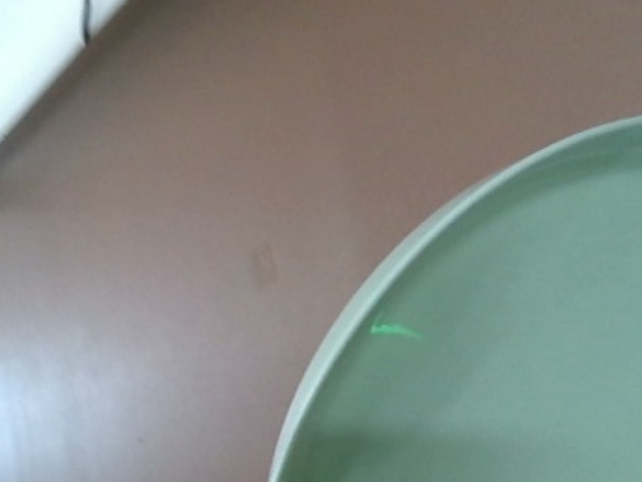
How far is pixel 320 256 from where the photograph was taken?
468mm

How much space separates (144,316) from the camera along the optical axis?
2.096ft

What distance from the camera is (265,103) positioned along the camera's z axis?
0.507m

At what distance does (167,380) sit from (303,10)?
1.058 feet

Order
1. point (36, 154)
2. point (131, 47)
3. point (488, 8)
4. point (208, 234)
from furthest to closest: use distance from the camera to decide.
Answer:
point (36, 154) > point (131, 47) > point (208, 234) > point (488, 8)

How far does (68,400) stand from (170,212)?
0.294m

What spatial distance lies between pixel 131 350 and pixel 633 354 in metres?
0.545

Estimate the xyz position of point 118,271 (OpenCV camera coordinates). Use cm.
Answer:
(-19.0, 2.9, 67.3)

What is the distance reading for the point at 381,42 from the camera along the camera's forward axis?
0.426m

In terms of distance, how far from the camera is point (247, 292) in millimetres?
525

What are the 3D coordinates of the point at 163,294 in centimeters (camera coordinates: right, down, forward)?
(-13.5, 4.6, 61.3)

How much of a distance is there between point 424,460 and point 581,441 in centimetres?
4.5

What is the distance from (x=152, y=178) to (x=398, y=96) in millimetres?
280

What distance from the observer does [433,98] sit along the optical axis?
398mm

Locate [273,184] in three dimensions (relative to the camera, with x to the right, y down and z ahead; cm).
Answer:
(-3.3, -3.8, 50.1)

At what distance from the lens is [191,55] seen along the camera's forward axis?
0.574 m

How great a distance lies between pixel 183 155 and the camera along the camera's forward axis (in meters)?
0.586

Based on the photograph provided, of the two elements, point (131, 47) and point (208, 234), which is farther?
point (131, 47)

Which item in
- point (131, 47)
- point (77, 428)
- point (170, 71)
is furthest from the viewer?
point (77, 428)

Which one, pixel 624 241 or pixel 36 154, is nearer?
pixel 624 241

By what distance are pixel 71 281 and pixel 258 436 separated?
331 mm

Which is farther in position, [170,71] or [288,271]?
[170,71]

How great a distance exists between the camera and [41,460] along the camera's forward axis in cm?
82.9
